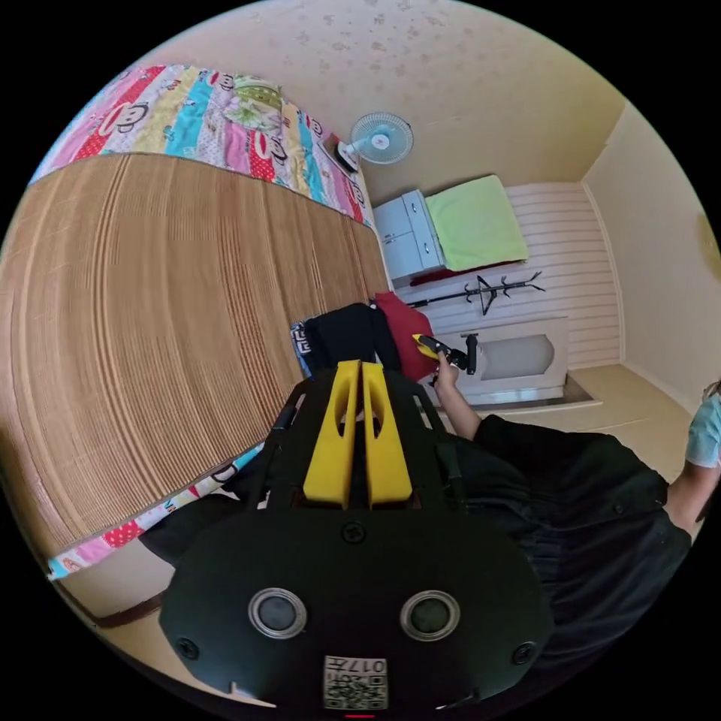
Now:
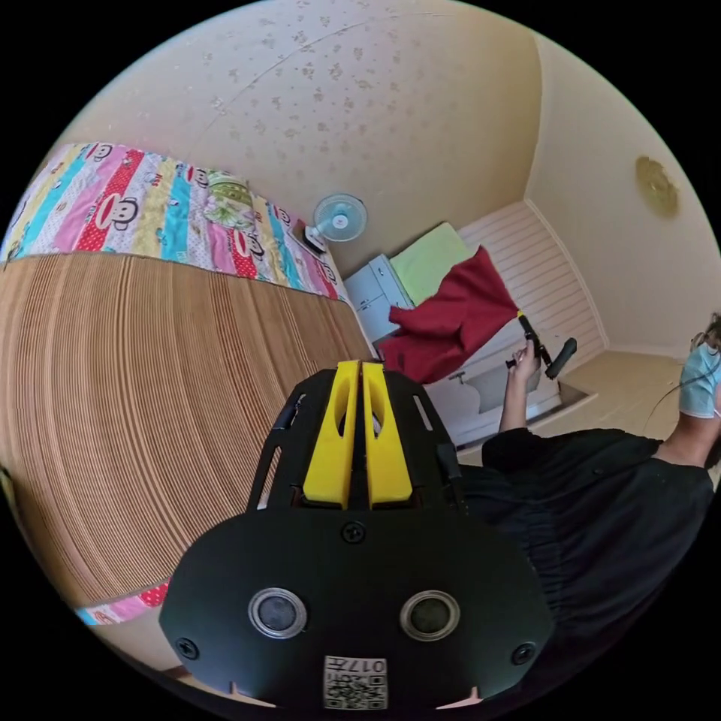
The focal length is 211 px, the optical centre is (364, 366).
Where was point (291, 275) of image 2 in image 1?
[314, 186]
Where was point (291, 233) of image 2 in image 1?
[322, 145]
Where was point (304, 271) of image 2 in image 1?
[330, 185]
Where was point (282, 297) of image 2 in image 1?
[300, 207]
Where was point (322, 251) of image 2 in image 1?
[354, 170]
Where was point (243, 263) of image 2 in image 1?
[260, 165]
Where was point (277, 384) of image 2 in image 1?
[280, 301]
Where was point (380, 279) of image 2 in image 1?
[411, 215]
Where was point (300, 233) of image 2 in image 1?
[331, 147]
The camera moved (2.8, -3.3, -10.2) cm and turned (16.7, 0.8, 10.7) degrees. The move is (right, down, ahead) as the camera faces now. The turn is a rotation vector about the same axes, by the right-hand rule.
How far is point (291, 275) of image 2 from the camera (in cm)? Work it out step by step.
In image 1: (314, 186)
Lens distortion: too large to triangulate
Depth ~ 112.0 cm
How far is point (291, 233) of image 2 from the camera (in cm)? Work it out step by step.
In image 1: (322, 145)
Lens distortion: too large to triangulate
Depth ~ 132.0 cm
